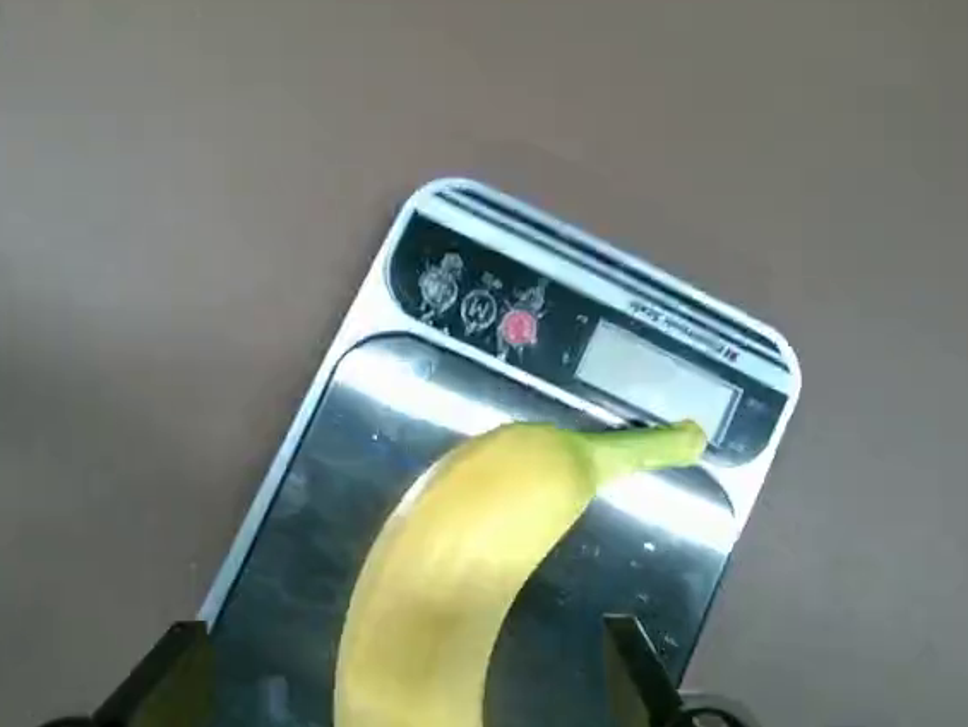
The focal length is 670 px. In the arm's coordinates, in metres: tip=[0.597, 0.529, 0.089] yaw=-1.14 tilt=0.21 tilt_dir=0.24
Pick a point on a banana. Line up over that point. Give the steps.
Banana: pixel (451, 559)
Spot straight below the gripper: (412, 611)
Gap right in the image ≈ 0.009 m
Gap up in the image ≈ 0.013 m
Image right, in the arm's axes = (cos(yaw), sin(yaw)) = (cos(-1.14), sin(-1.14)) = (0.418, -0.909)
Image up, in the arm's axes = (-sin(yaw), cos(yaw)) = (0.909, 0.418)
Move = gap right · image right + gap up · image up = 0.009 · (0.418, -0.909) + 0.013 · (0.909, 0.418) = (0.016, -0.003) m
New position = tip + move = (0.597, 0.529) + (0.016, -0.003) = (0.613, 0.526) m
Distance to move = √(0.016² + (-0.003)²) = 0.016 m
Lined up before the move (within 0.02 m)? 0.016 < 0.02, so yes
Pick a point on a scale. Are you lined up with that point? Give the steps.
Scale: pixel (492, 314)
Spot straight below the gripper: (412, 611)
Gap right in the image ≈ 0.025 m
Gap up in the image ≈ 0.084 m
Image right, in the arm's axes = (cos(yaw), sin(yaw)) = (cos(-1.14), sin(-1.14)) = (0.418, -0.909)
Image up, in the arm's axes = (-sin(yaw), cos(yaw)) = (0.909, 0.418)
Move = gap right · image right + gap up · image up = 0.025 · (0.418, -0.909) + 0.084 · (0.909, 0.418) = (0.087, 0.012) m
New position = tip + move = (0.597, 0.529) + (0.087, 0.012) = (0.684, 0.541) m
Distance to move = √(0.087² + 0.012²) = 0.088 m
Lined up (within 0.02 m)? 0.088 ≥ 0.02, so no
